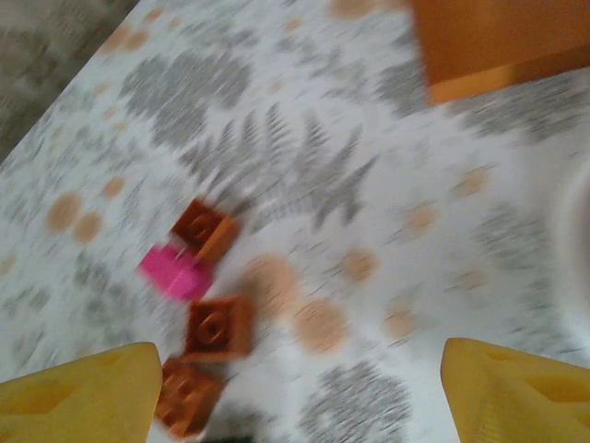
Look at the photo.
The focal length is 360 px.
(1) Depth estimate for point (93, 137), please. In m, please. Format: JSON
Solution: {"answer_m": 0.344}
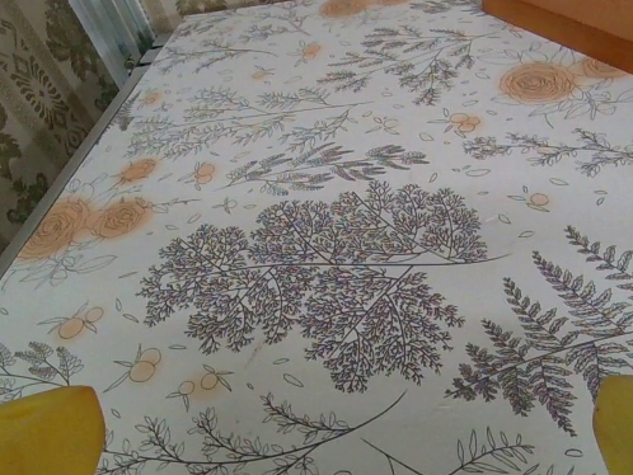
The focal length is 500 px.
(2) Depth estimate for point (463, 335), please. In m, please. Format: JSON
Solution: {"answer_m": 0.181}
